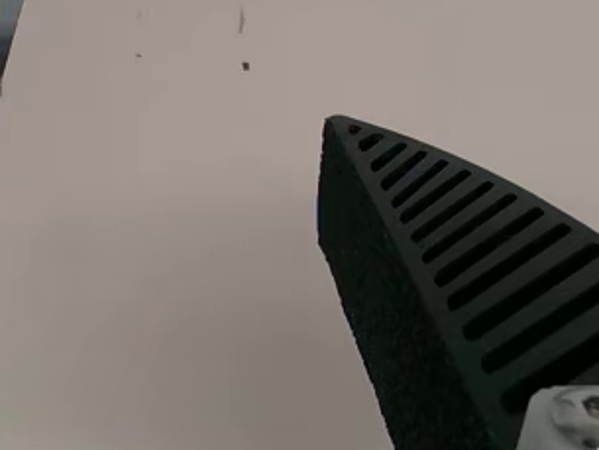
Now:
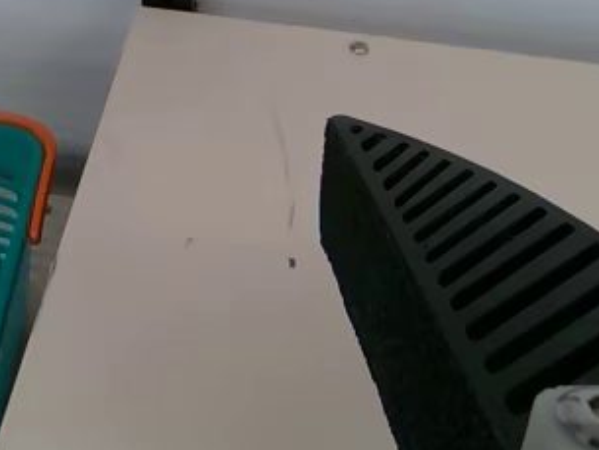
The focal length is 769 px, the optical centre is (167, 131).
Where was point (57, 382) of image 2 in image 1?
[11, 196]
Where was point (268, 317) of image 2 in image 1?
[223, 117]
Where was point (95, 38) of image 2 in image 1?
out of view
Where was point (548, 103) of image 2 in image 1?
out of view
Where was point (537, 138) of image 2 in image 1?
out of view
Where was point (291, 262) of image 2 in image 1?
[244, 66]
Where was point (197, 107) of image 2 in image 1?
out of view
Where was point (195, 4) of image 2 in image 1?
out of view
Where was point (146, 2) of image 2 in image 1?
out of view
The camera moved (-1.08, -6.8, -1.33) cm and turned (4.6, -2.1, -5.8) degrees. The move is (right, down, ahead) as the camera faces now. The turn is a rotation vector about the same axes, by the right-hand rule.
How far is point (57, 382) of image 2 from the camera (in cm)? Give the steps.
In image 1: (11, 196)
Lens distortion: small
Corrected for the turn = (11, 196) rotated by (-4.6, 2.1, 5.8) degrees = (30, 243)
Disparity in y = 243 - 382 = -139 px
Pixels from centre = 243 - 131 = 112 px
Depth = (focal length · move down - pixels from centre · move ahead) / disparity = (769 · (-6.8) - 112 · (-1.33)) / (-139) = (-5229.2 - (-148.96)) / (-139) = -5080.24 / (-139) = 36.5 cm
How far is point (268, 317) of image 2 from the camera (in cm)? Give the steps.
In image 1: (223, 117)
Lens distortion: small
Corrected for the turn = (223, 117) rotated by (-4.6, 2.1, 5.8) degrees = (250, 186)
Disparity in y = 186 - 317 = -131 px
Pixels from centre = 186 - 131 = 55 px
Depth = (focal length · move down - pixels from centre · move ahead) / disparity = (769 · (-6.8) - 55 · (-1.33)) / (-131) = (-5229.2 - (-73.15)) / (-131) = -5156.05 / (-131) = 39.4 cm
